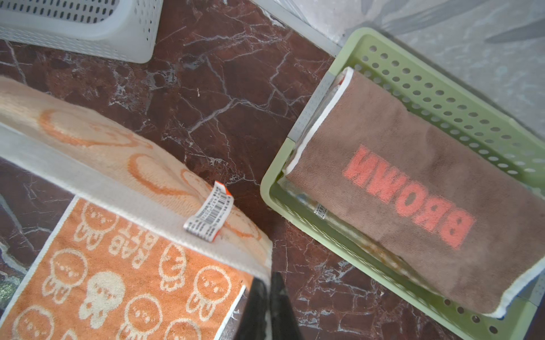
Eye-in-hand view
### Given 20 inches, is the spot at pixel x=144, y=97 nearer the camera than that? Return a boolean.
True

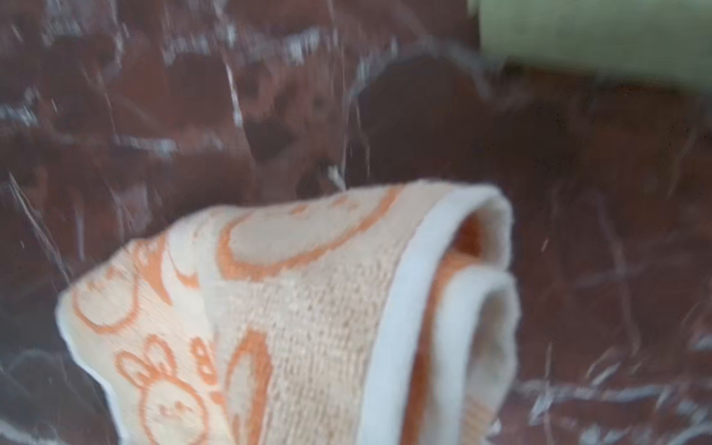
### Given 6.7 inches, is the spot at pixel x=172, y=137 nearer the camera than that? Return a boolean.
False

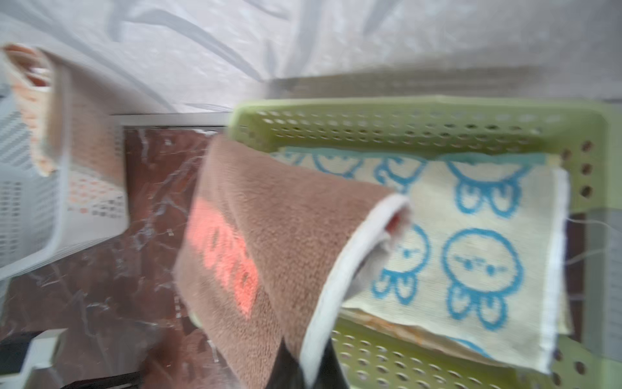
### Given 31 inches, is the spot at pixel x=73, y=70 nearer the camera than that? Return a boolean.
True

